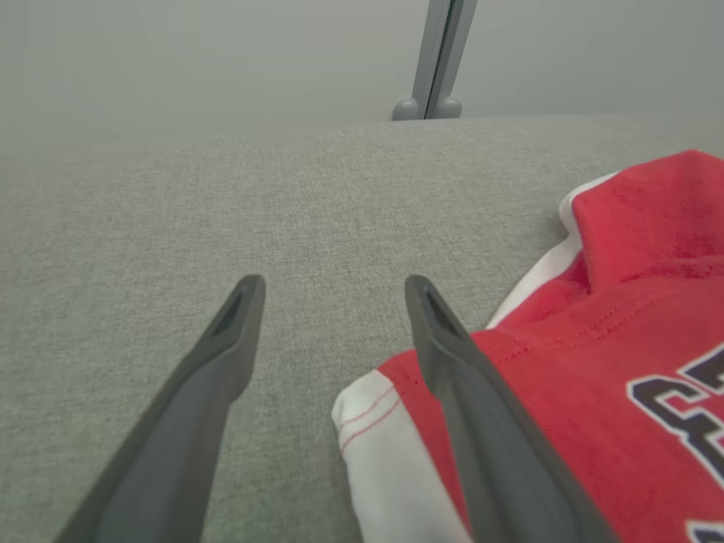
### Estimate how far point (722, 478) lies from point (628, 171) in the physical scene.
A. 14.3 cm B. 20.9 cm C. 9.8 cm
A. 14.3 cm

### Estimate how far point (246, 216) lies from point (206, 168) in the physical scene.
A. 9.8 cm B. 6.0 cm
B. 6.0 cm

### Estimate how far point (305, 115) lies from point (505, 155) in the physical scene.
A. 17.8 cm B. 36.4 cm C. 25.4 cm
B. 36.4 cm

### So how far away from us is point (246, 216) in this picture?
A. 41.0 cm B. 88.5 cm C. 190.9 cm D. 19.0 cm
D. 19.0 cm

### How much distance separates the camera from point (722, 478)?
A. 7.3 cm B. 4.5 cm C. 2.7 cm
A. 7.3 cm

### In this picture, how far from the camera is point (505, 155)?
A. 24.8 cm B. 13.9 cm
A. 24.8 cm

